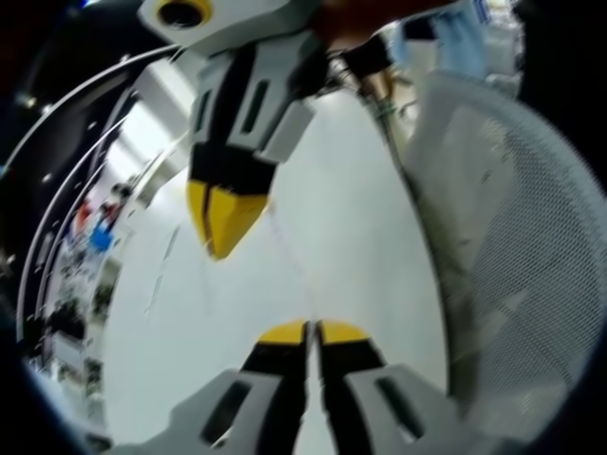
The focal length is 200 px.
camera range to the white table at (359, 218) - 26 cm.
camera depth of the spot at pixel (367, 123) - 38 cm.
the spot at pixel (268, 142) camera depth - 8 cm.
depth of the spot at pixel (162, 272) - 41 cm.
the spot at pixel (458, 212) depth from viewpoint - 17 cm.
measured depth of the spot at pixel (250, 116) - 8 cm.
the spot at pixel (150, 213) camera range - 80 cm.
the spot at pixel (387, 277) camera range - 20 cm.
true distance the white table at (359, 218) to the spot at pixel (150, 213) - 104 cm.
